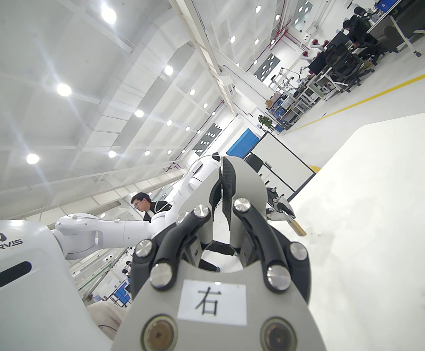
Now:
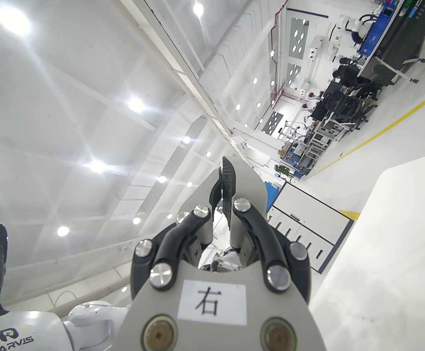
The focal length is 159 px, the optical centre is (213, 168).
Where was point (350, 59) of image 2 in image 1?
[365, 12]
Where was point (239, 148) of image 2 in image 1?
[227, 91]
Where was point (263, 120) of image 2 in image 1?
[258, 61]
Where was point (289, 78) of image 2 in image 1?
[296, 16]
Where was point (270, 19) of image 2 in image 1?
out of view
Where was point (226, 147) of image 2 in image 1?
[212, 87]
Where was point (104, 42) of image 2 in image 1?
out of view
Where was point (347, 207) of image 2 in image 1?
[315, 162]
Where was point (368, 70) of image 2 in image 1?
[378, 29]
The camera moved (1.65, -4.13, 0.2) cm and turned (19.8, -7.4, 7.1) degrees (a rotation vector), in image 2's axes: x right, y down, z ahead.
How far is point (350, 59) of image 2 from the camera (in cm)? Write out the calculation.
Same point in image 1: (365, 12)
Lens distortion: too large to triangulate
Estimated depth ≈ 298.9 cm
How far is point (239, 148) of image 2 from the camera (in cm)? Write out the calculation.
Same point in image 1: (227, 91)
Lens distortion: small
Corrected for the turn = (227, 91) rotated by (-19.8, 7.4, -7.1) degrees = (240, 148)
Shift in x = 240 - 239 = 1 px, too small to triangulate
Estimated depth ≈ 652.1 cm
